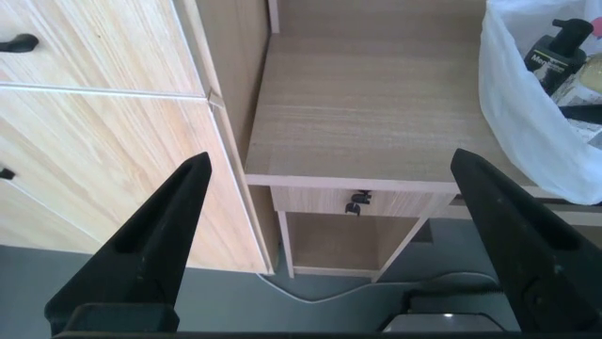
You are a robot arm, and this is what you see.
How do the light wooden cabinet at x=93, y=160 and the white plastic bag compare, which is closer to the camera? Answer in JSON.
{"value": "white plastic bag"}
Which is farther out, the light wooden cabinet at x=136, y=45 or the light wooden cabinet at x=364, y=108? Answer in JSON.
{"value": "light wooden cabinet at x=364, y=108"}
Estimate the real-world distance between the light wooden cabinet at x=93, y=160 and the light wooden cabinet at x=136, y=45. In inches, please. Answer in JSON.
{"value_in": 10.9}
